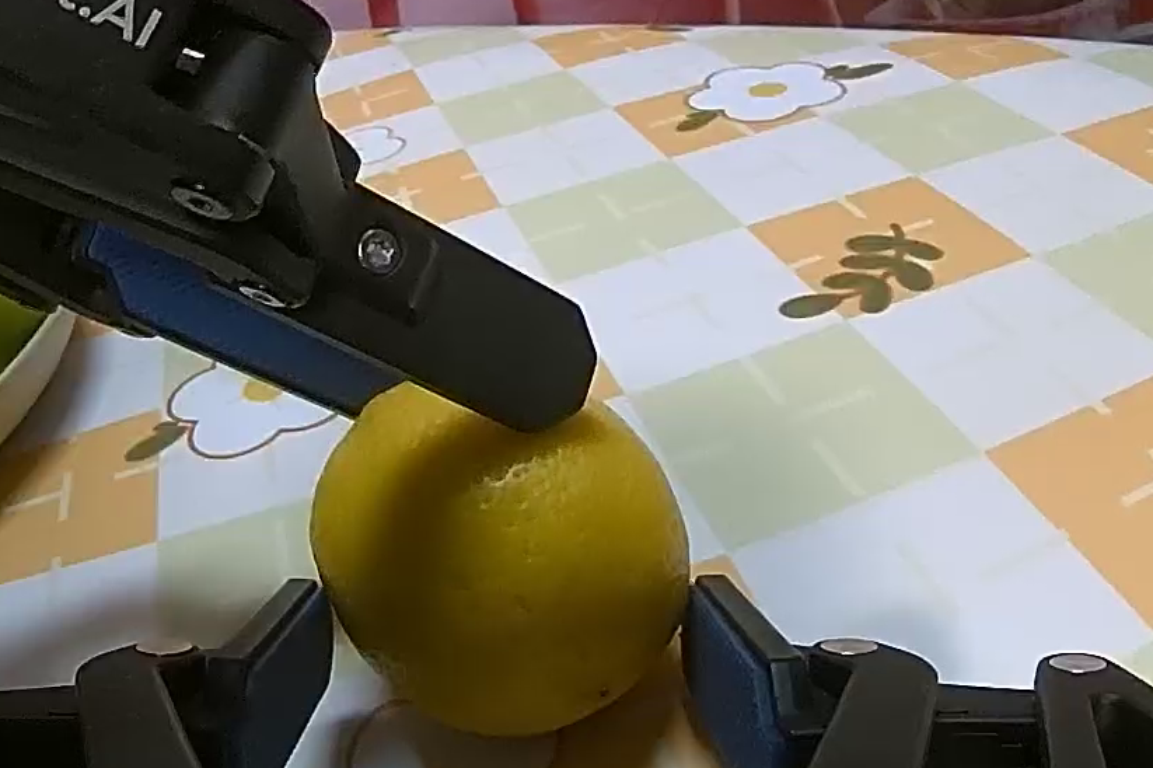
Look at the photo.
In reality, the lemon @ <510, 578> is 0.049 m wide.
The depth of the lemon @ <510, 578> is 0.122 m.
